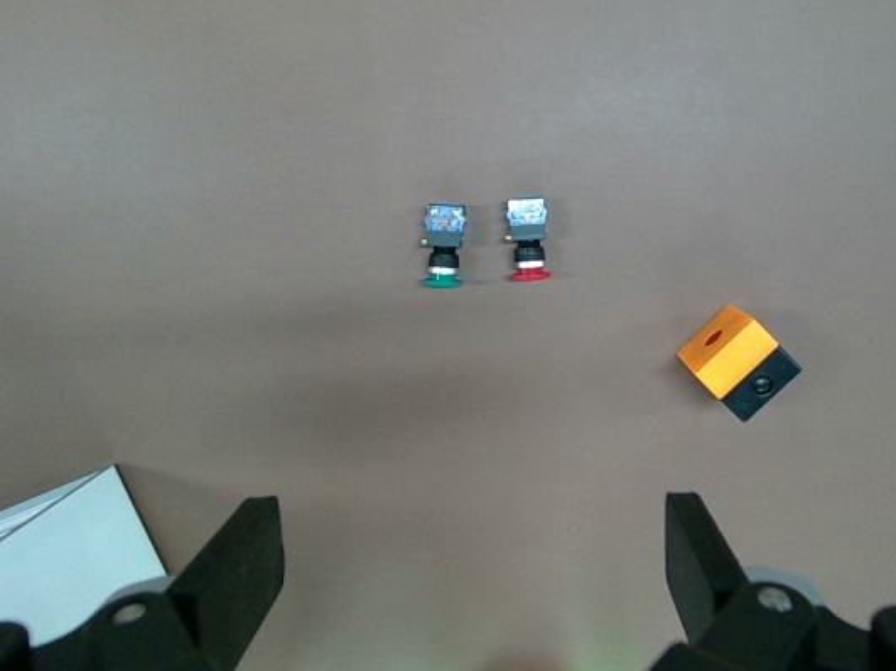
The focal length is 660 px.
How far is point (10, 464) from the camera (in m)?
0.679
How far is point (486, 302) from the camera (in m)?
0.649
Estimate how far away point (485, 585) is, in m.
0.692
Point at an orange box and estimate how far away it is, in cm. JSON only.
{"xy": [728, 349], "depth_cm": 57.4}
